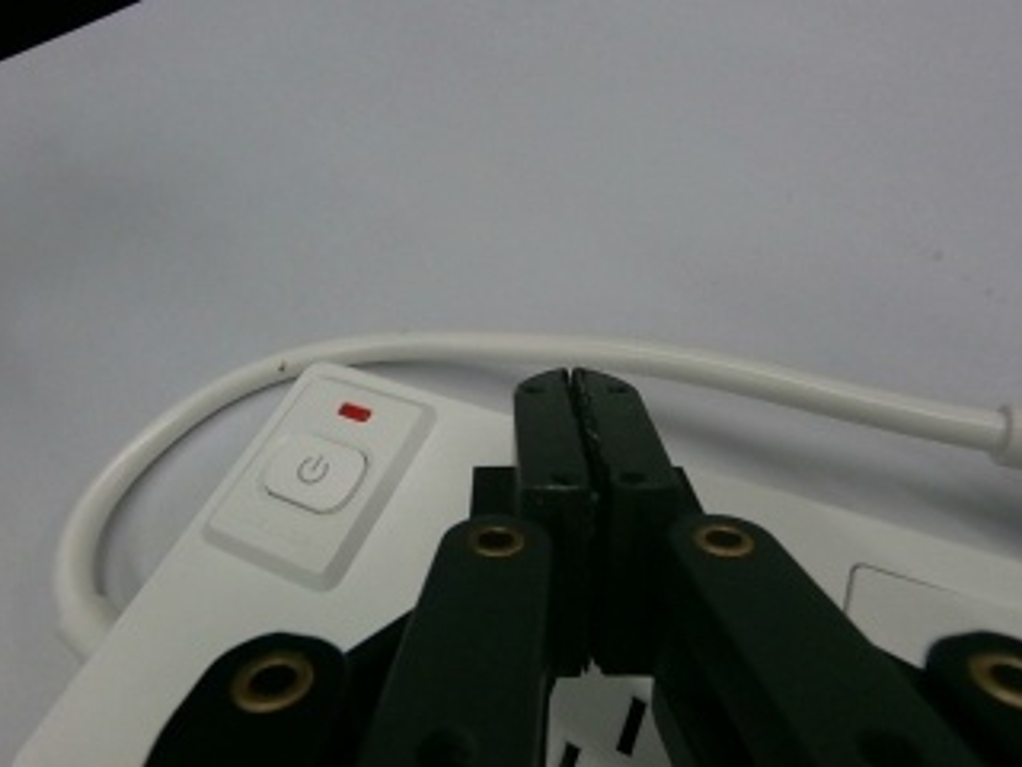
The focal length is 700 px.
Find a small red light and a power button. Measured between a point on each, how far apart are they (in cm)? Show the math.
Small red light: pixel (359, 413), depth: about 12.9 cm
Power button: pixel (314, 468), depth: about 12.2 cm
Difference across the image: about 1.1 cm
Depth difference = 12.9 - 12.2 = 0.7 cm
Straight-line distance = sqrt(difference across the image^2 + depth difference^2) = sqrt(1.1^2 + 0.7^2) = 1.3 cm
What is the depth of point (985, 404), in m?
0.14
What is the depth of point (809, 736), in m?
0.04
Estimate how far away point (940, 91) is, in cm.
21.0
